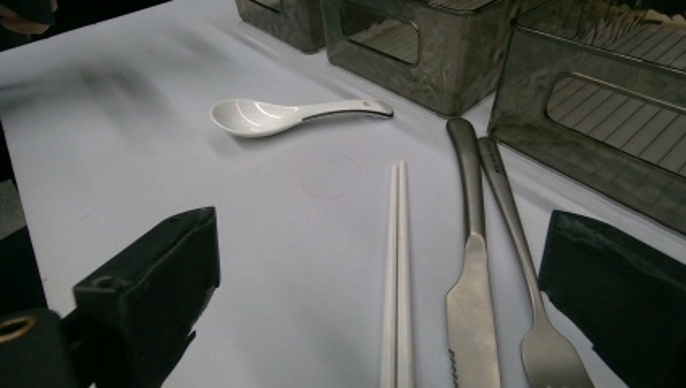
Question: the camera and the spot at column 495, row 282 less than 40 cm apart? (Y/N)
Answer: Y

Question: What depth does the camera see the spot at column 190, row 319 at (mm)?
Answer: Around 73 mm

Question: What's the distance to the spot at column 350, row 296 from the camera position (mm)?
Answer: Around 173 mm

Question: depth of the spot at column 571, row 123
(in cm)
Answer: Around 24.0 cm

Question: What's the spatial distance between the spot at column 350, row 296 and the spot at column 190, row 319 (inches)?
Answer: Around 4.3 in

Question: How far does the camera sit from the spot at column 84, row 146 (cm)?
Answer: Around 28.8 cm

